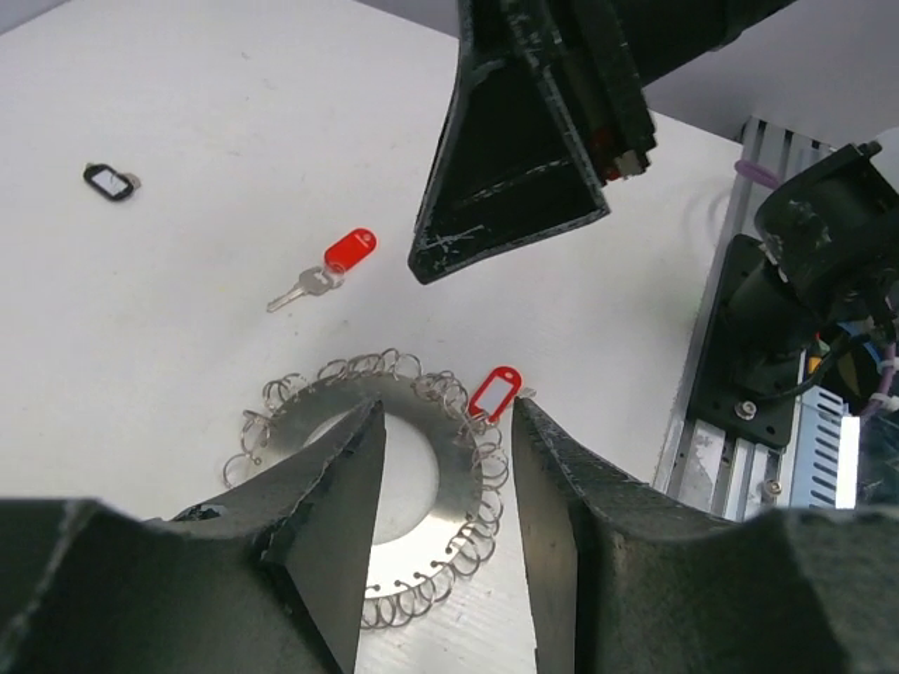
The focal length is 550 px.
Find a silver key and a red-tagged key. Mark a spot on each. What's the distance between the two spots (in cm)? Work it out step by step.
Silver key: at (316, 281), depth ≈ 41.3 cm
Red-tagged key: at (360, 242), depth ≈ 43.1 cm
Difference in the image plane ≈ 4.4 cm
Depth difference = 43.1 − 41.3 = 1.8 cm
Distance = √(difference in the image plane² + depth difference²) = √(4.4² + 1.8²) = 4.8 cm
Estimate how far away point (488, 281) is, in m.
0.433
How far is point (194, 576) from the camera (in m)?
0.047
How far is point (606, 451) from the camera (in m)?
0.366
